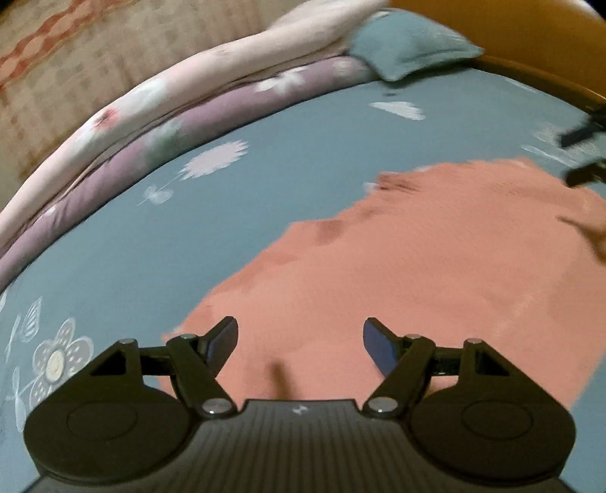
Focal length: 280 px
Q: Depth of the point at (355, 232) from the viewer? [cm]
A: 27.3 centimeters.
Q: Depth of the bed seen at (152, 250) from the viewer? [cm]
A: 36.4 centimeters.
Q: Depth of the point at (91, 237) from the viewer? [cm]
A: 46.7 centimeters.
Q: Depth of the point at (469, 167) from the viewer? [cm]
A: 30.5 centimeters.
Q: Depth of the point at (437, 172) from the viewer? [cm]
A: 30.8 centimeters.
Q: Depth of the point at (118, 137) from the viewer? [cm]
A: 51.8 centimeters.
